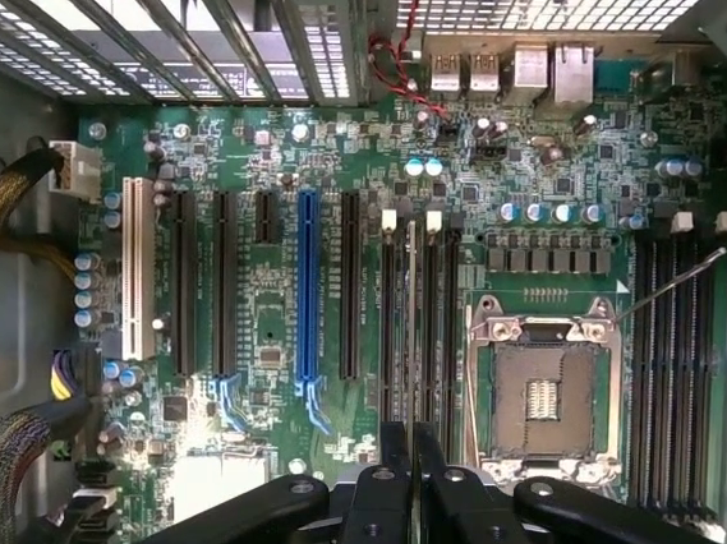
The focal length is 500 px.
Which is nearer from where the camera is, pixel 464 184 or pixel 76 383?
pixel 76 383

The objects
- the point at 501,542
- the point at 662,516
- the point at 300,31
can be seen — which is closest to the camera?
the point at 501,542

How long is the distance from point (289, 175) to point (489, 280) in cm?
11.0

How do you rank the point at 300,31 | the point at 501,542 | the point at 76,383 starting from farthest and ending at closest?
1. the point at 76,383
2. the point at 300,31
3. the point at 501,542

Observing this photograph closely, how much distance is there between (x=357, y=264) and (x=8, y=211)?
0.140 metres

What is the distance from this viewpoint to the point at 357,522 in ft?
0.281

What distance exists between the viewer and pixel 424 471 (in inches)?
4.44

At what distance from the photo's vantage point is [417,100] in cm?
22.8

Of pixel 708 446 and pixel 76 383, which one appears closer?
pixel 76 383

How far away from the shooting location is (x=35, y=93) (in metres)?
0.231

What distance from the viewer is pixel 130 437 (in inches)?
9.85

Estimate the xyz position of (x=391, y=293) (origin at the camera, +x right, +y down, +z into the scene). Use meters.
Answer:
(0.014, 0.010, 0.245)

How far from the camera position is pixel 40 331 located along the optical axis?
232mm

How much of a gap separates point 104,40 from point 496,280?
0.192 metres

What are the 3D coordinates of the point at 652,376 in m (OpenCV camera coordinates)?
(0.143, 0.052, 0.244)

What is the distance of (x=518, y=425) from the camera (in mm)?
244

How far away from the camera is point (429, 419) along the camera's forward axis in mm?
244

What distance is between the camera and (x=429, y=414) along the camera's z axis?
0.244 m

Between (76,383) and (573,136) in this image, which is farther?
(573,136)

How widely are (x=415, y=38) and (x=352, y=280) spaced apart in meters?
0.109

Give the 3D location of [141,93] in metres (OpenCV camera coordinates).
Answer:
(-0.104, -0.083, 0.237)

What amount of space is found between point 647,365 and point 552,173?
0.346ft

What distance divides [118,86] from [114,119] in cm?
2.9
